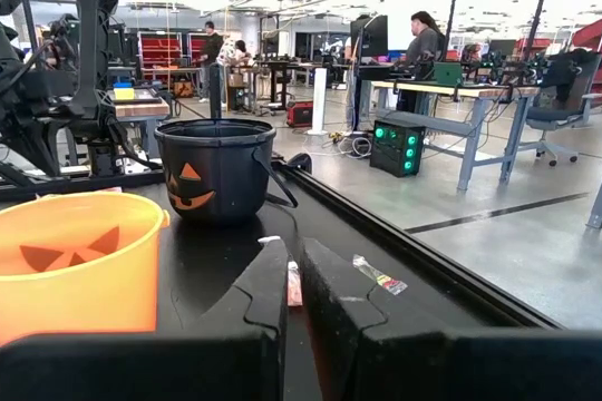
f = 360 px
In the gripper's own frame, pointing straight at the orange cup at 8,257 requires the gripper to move down.
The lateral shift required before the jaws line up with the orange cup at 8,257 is 21.8 cm left.
